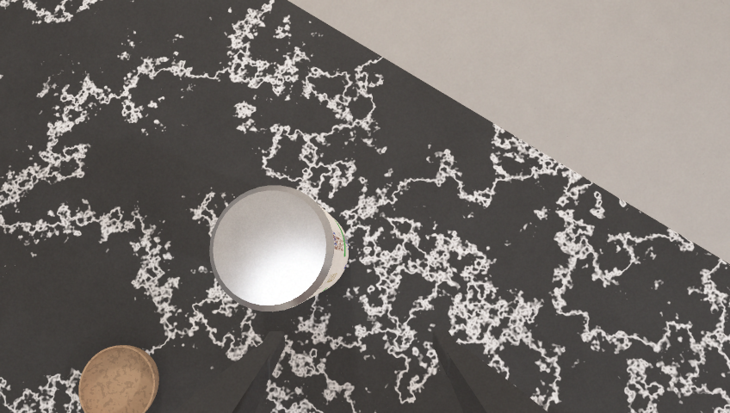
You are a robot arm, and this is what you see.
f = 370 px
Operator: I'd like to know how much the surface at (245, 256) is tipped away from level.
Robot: 0°
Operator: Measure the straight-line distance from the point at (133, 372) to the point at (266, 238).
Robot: 20.7 centimetres
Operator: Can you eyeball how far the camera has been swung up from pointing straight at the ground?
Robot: 9°
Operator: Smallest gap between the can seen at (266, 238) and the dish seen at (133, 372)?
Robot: 11.6 centimetres
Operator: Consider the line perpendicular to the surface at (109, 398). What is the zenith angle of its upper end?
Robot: 0°
